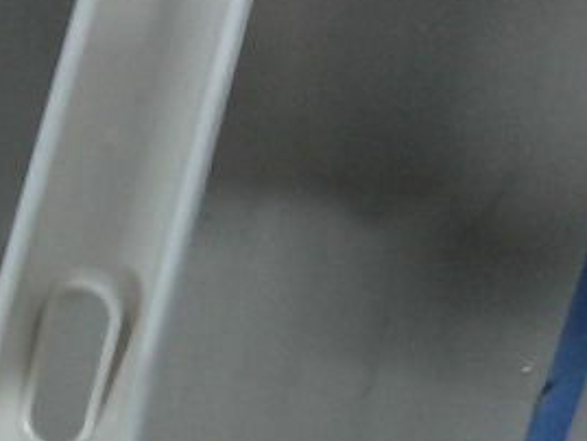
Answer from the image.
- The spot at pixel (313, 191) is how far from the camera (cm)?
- 26.3 cm.
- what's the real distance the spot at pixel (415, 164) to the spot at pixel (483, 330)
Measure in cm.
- 4.7 cm.
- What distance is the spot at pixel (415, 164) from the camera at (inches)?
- 10.4 in.
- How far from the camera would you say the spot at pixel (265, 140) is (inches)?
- 10.3 in.
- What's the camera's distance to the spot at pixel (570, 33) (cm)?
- 26.4 cm.
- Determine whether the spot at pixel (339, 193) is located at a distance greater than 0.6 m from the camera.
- No.
